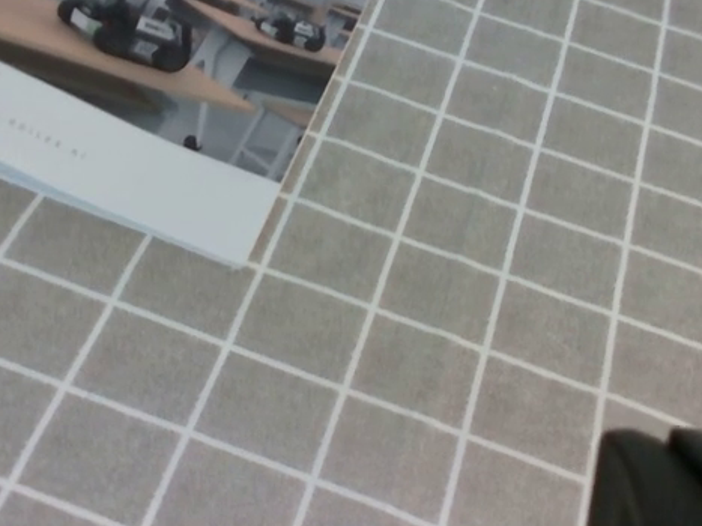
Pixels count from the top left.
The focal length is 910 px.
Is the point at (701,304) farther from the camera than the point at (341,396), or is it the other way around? point at (701,304)
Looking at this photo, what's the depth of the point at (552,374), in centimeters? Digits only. 37.9
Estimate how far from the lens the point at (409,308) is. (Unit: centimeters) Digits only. 38.1
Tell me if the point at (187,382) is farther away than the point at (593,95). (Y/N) N
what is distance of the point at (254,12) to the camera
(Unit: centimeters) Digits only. 45.0
